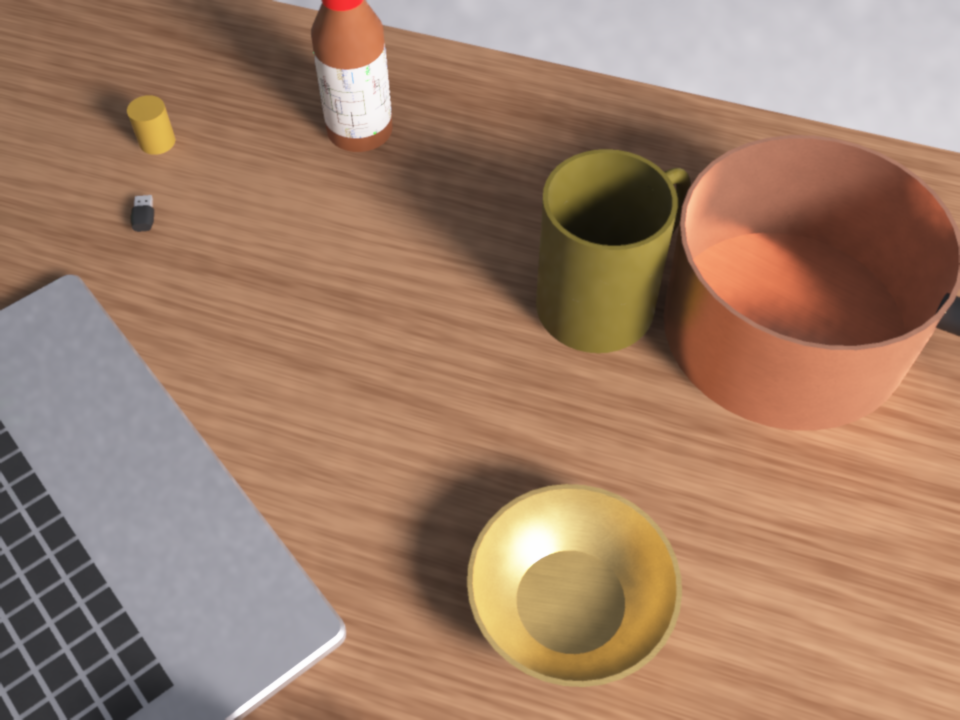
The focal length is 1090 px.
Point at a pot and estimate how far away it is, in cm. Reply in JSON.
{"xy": [808, 279], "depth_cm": 75.9}
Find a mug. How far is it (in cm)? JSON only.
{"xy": [602, 279], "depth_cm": 66.4}
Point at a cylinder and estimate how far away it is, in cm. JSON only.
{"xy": [151, 124], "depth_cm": 80.9}
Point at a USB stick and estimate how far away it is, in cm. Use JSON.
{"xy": [142, 214], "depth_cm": 78.6}
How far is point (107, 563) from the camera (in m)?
0.635
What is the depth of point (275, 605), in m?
0.620
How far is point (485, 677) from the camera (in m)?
0.609
